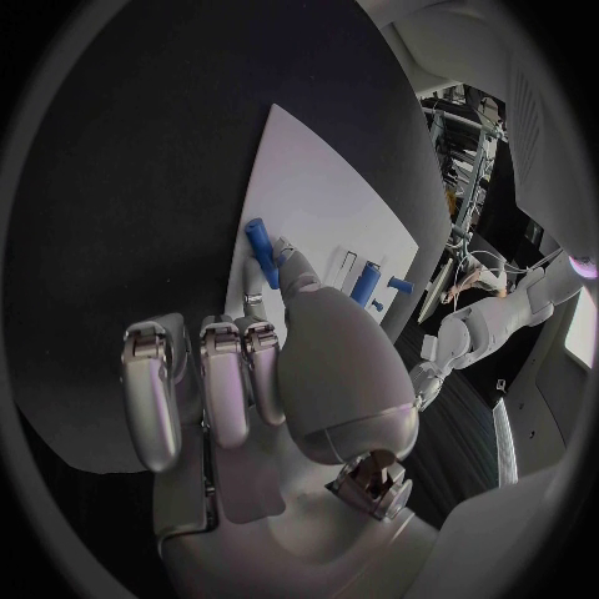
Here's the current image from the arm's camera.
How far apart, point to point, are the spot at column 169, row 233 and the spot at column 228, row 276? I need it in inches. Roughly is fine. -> 2 inches
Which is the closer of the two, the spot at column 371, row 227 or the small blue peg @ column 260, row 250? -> The small blue peg @ column 260, row 250
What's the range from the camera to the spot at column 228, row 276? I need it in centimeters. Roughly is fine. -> 13 centimeters
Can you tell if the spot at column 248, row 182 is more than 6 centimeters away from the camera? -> Yes
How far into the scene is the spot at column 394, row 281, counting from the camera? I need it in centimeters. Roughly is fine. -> 27 centimeters
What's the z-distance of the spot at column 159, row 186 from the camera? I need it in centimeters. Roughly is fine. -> 7 centimeters
